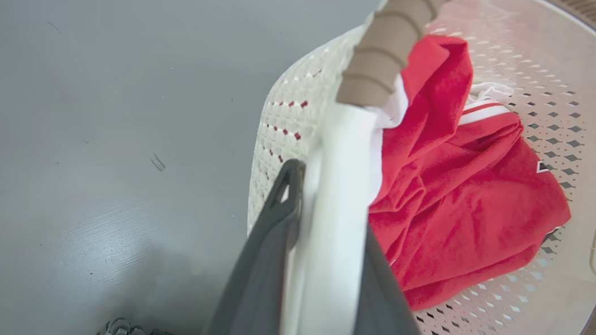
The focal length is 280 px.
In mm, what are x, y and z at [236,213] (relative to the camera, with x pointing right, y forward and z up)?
(-48, 217, -35)

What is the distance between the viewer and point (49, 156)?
0.538ft

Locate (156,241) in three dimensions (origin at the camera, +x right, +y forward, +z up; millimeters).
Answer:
(-101, 199, -52)

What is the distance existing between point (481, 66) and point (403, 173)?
9.7 cm

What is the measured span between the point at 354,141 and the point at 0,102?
0.205 meters

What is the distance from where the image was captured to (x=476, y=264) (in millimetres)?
210

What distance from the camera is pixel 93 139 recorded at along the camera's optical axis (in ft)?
0.561

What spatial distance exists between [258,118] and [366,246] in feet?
0.528

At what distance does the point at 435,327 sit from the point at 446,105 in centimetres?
18.7

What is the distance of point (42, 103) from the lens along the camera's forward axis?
157 mm

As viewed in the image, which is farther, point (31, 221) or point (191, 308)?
point (191, 308)

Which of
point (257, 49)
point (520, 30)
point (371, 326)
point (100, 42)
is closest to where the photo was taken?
point (371, 326)

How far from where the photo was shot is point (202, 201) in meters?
0.206

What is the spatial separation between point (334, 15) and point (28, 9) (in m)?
0.197

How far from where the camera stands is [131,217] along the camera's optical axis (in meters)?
0.189

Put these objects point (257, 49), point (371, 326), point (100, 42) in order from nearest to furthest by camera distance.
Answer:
point (371, 326), point (100, 42), point (257, 49)

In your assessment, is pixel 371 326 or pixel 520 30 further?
pixel 520 30

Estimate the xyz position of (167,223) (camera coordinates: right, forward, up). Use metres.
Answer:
(-0.093, 0.200, -0.040)

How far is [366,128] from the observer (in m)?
0.062

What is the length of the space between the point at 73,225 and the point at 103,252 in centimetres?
2.6

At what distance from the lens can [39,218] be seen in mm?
169

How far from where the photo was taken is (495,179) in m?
0.226
